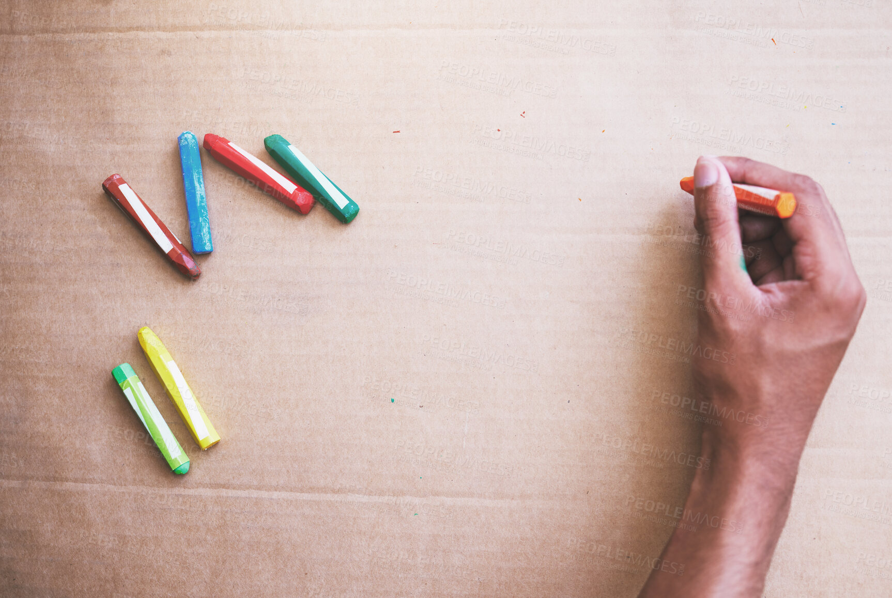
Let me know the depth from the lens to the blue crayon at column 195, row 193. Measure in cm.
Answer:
Approx. 34.2 cm.
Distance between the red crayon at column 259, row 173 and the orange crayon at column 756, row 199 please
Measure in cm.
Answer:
Approx. 26.3 cm.
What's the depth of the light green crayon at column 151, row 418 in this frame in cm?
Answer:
Approx. 33.3 cm.
